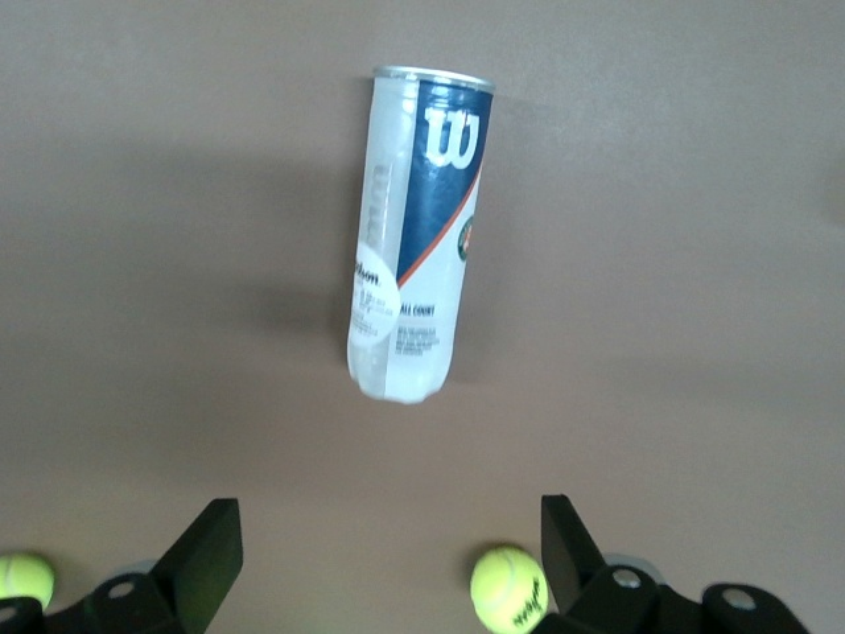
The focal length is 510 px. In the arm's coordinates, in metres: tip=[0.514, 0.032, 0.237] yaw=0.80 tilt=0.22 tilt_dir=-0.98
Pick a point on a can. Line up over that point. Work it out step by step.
Can: pixel (429, 115)
Where the gripper would land: (417, 325)
Gap right in the image: about 0.008 m
Gap up in the image: about 0.125 m
Image right, in the arm's axes = (cos(yaw), sin(yaw)) = (cos(0.80), sin(0.80)) = (0.697, 0.717)
Image up, in the arm's axes = (-sin(yaw), cos(yaw)) = (-0.717, 0.697)
Move = gap right * image right + gap up * image up = 0.008 * (0.697, 0.717) + 0.125 * (-0.717, 0.697) = (-0.084, 0.093) m
New position = tip + move = (0.514, 0.032) + (-0.084, 0.093) = (0.430, 0.125) m
Distance to move = sqrt((-0.084)^2 + 0.093^2) = 0.125 m
Lined up already (within 0.02 m)? 0.125 >= 0.02, so no
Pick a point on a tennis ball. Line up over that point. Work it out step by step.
Tennis ball: pixel (508, 587)
Where the gripper would land: (417, 325)
Gap right in the image: about 0.071 m
Gap up in the image: about -0.246 m
Image right, in the arm's axes = (cos(yaw), sin(yaw)) = (cos(0.80), sin(0.80)) = (0.697, 0.717)
Image up, in the arm's axes = (-sin(yaw), cos(yaw)) = (-0.717, 0.697)
Move = gap right * image right + gap up * image up = 0.071 * (0.697, 0.717) + (-0.246) * (-0.717, 0.697) = (0.226, -0.121) m
New position = tip + move = (0.514, 0.032) + (0.226, -0.121) = (0.740, -0.089) m
Distance to move = sqrt(0.226^2 + (-0.121)^2) = 0.256 m
Lined up already (within 0.02 m)? 0.256 >= 0.02, so no
